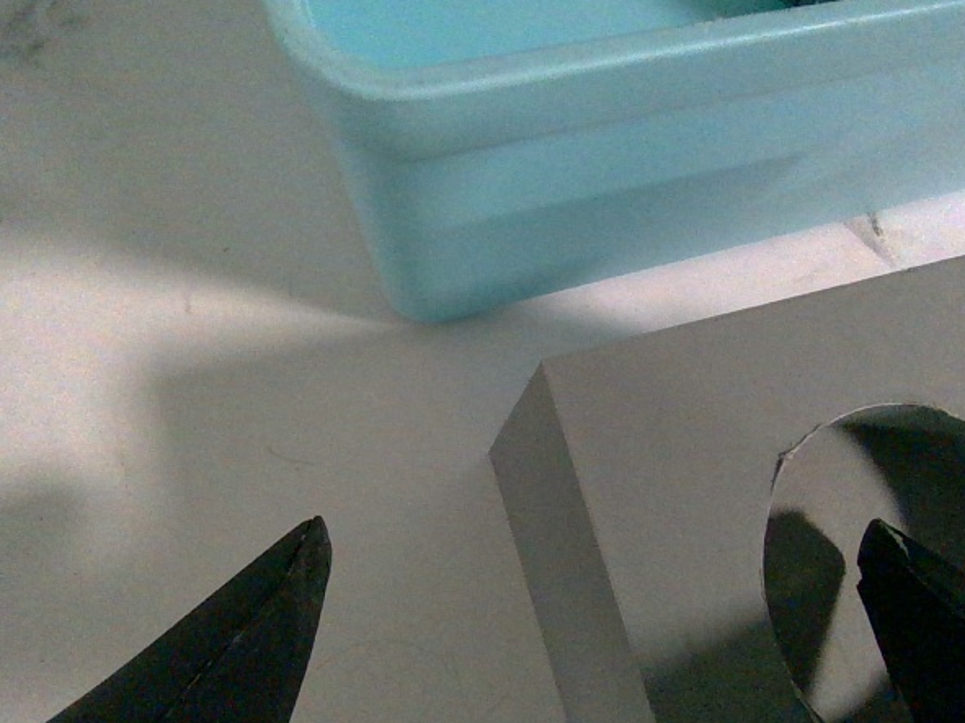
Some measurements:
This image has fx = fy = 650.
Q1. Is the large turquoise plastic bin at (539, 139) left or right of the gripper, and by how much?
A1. 0.006 meters to the left

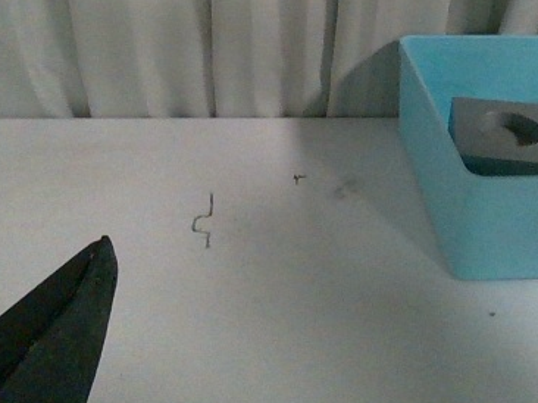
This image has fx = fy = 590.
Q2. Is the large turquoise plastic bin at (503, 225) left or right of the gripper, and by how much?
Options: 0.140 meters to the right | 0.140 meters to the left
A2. 0.140 meters to the right

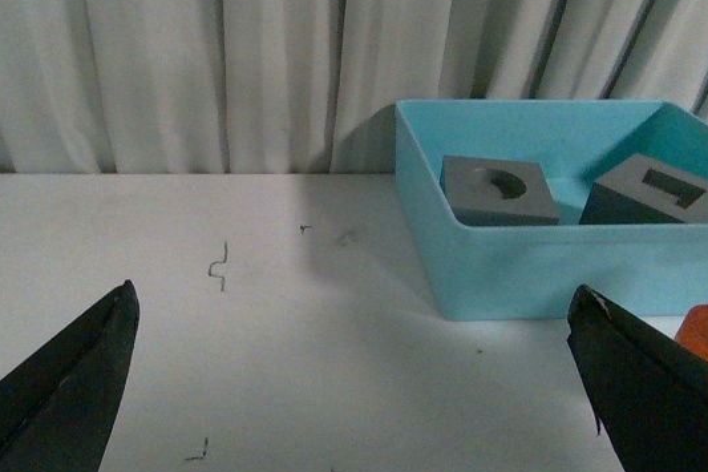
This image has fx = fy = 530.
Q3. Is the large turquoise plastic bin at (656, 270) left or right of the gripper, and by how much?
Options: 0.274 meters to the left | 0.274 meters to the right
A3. 0.274 meters to the right

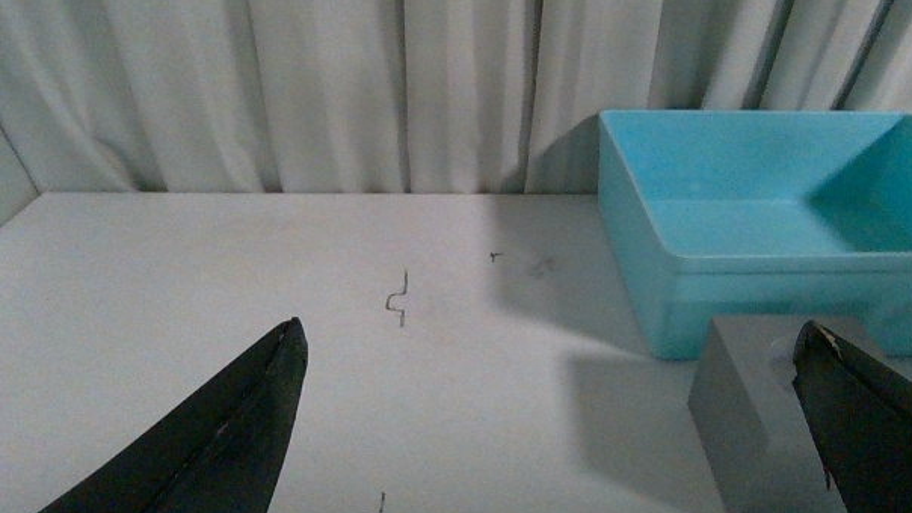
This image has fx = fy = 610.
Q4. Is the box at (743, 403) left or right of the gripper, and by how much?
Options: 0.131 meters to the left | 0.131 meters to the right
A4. 0.131 meters to the right

